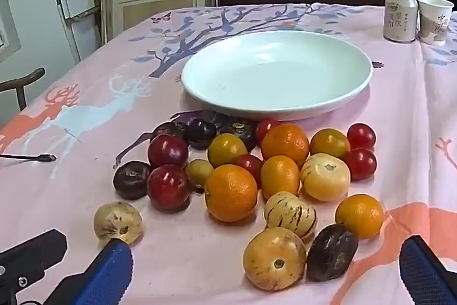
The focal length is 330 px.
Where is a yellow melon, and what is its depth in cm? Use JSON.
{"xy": [274, 259], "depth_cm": 21.2}
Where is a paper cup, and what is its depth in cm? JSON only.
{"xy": [434, 20], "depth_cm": 53.2}
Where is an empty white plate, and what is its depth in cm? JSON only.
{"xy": [277, 76], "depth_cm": 47.1}
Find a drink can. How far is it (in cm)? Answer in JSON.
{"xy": [401, 16], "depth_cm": 54.4}
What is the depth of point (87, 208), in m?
0.29
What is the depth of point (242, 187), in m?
0.26
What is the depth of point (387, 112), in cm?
38.9
